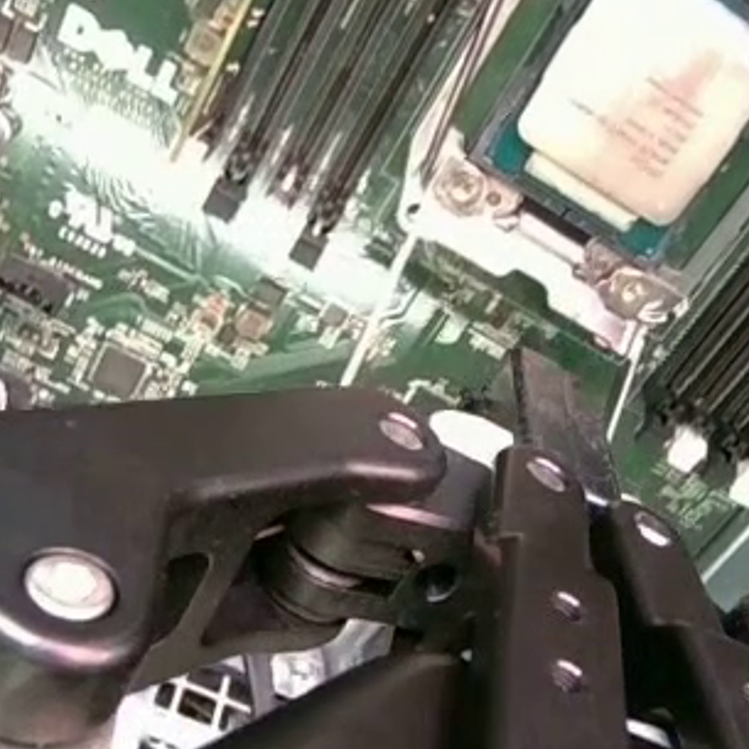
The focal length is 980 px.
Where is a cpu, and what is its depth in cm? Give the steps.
Location: (649, 92)
Endpoints: (563, 42), (725, 153)
Size in the image = √((725 - 563)² + (153 - 42)²) = 196 px
True size ≈ 4.3 cm
Distance from the camera = focal length × true size / size in the image = 980 × 4.3 / 196 = 21.5 cm
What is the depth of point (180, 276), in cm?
23.4
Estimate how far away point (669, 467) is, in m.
0.264
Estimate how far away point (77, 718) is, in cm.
6.9
